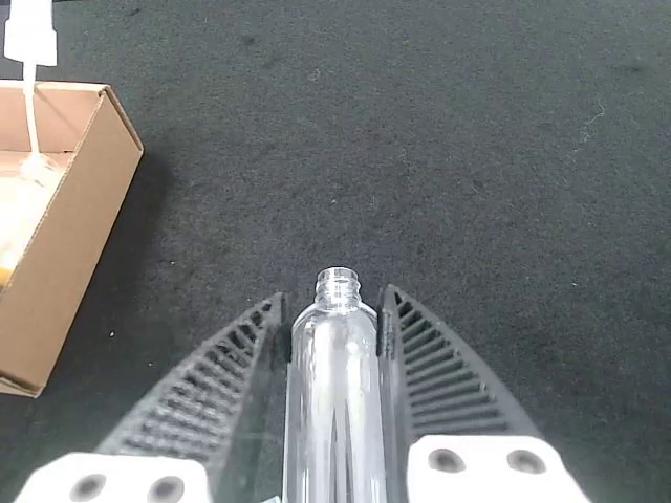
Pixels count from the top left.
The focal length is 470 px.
the spot at pixel 83,239 ↔ the bare-necked bottle located at 333,367 distance - 17.7 cm.
depth of the bare-necked bottle located at 333,367 - 13.1 cm.
depth reading for the spot at pixel 197,375 - 10.0 cm.
the spot at pixel 404,345 observed depth - 10.8 cm.
the spot at pixel 44,441 camera distance - 21.4 cm.
farther one between the spot at pixel 626,408 and the spot at pixel 83,239 - The spot at pixel 83,239.
